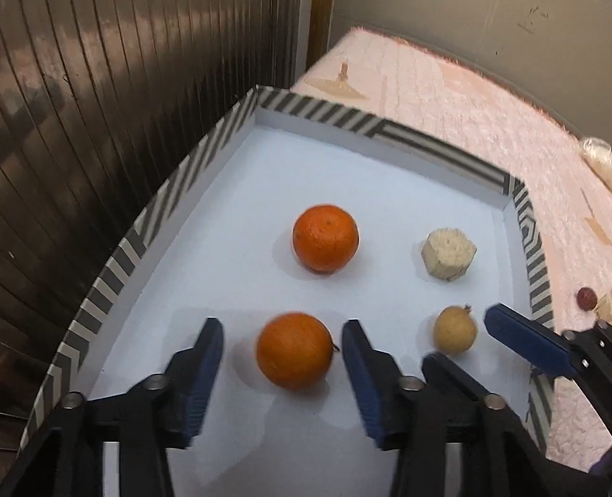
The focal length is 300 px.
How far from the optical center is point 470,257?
0.503 ft

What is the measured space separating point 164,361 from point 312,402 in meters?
0.071

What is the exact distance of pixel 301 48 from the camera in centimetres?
56.4

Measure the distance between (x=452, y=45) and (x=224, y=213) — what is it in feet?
2.326

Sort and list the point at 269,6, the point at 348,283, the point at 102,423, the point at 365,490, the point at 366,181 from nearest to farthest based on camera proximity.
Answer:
the point at 102,423 < the point at 365,490 < the point at 348,283 < the point at 366,181 < the point at 269,6

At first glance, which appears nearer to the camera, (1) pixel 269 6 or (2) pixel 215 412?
(2) pixel 215 412

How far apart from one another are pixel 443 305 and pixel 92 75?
1.023 ft

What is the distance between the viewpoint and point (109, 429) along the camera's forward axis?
57mm

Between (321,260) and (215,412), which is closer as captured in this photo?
(215,412)

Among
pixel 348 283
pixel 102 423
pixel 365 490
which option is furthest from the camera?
pixel 348 283

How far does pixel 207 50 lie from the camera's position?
1.004 ft

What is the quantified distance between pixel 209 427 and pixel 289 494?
4.8 centimetres

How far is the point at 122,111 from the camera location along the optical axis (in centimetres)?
22.3

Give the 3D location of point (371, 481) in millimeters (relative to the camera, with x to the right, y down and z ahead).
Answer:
(33, 106, 102)

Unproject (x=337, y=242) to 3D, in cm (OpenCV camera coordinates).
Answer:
(1.5, -0.3, 14.0)

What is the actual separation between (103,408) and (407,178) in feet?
0.730

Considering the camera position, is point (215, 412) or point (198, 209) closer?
point (215, 412)

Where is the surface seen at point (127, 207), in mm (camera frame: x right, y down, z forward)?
(-197, -48, 284)

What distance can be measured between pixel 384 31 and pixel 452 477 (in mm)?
792

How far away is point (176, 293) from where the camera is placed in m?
0.139

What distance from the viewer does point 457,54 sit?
532 mm

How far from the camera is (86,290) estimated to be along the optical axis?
9.78 inches

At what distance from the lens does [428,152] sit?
0.656 ft
